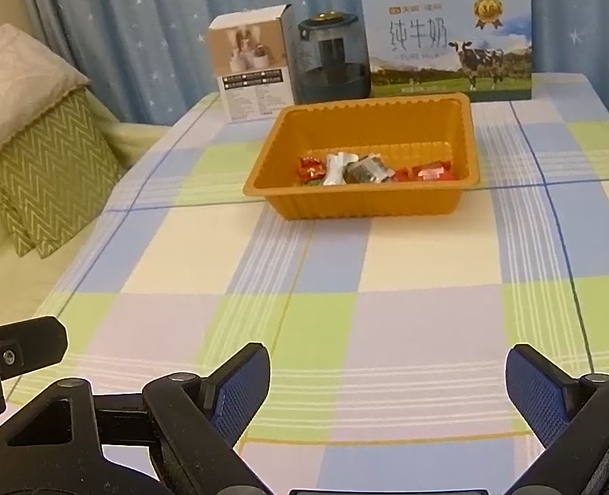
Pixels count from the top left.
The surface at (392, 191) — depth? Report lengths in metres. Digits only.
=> 0.560
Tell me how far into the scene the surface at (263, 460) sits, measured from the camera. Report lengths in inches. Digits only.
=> 15.3
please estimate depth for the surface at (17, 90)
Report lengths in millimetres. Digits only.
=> 1229
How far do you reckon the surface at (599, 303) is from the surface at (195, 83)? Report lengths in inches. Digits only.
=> 51.4
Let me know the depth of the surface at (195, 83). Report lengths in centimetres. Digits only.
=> 144.1
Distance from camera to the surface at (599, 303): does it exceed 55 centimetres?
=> No
